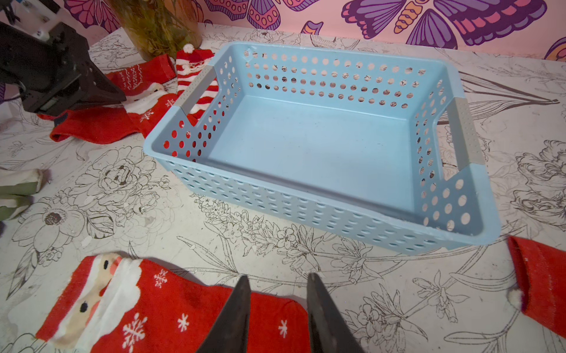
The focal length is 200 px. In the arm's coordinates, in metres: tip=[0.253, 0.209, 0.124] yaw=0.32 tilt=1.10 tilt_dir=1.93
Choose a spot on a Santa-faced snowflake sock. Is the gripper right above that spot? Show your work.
Santa-faced snowflake sock: at (154, 311)
Spot straight below the gripper: (288, 307)
Error right in the picture: about -0.123 m
Error up in the picture: about -0.005 m
Picture right, in the arm's axes = (cos(yaw), sin(yaw)) = (cos(0.32), sin(0.32)) = (0.949, 0.315)
Picture up, in the arm's axes = (-sin(yaw), cos(yaw)) = (-0.315, 0.949)
Move = error right * picture right + error up * picture up = -0.123 * (0.949, 0.315) + (-0.005) * (-0.315, 0.949) = (-0.115, -0.043) m
Target = tip + move = (0.253, 0.209) + (-0.115, -0.043) = (0.138, 0.166) m
Length of the move = sqrt((-0.115)^2 + (-0.043)^2) = 0.123 m
Lined up (within 0.02 m)? 0.123 >= 0.02, so no
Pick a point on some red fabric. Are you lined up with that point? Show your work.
Red fabric: at (73, 289)
Spot straight below the gripper: (288, 307)
Error right in the picture: about -0.212 m
Error up in the picture: about 0.011 m
Picture right, in the arm's axes = (cos(yaw), sin(yaw)) = (cos(0.32), sin(0.32)) = (0.949, 0.315)
Picture up, in the arm's axes = (-sin(yaw), cos(yaw)) = (-0.315, 0.949)
Move = error right * picture right + error up * picture up = -0.212 * (0.949, 0.315) + 0.011 * (-0.315, 0.949) = (-0.205, -0.056) m
Target = tip + move = (0.253, 0.209) + (-0.205, -0.056) = (0.048, 0.153) m
Length of the move = sqrt((-0.205)^2 + (-0.056)^2) = 0.213 m
Lined up (within 0.02 m)? 0.213 >= 0.02, so no
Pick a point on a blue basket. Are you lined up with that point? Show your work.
Blue basket: at (311, 143)
Spot straight below the gripper: (288, 307)
Error right in the picture: about 0.037 m
Error up in the picture: about 0.186 m
Picture right, in the arm's axes = (cos(yaw), sin(yaw)) = (cos(0.32), sin(0.32)) = (0.949, 0.315)
Picture up, in the arm's axes = (-sin(yaw), cos(yaw)) = (-0.315, 0.949)
Move = error right * picture right + error up * picture up = 0.037 * (0.949, 0.315) + 0.186 * (-0.315, 0.949) = (-0.023, 0.188) m
Target = tip + move = (0.253, 0.209) + (-0.023, 0.188) = (0.230, 0.397) m
Length of the move = sqrt((-0.023)^2 + 0.188^2) = 0.189 m
Lined up (within 0.02 m)? 0.189 >= 0.02, so no
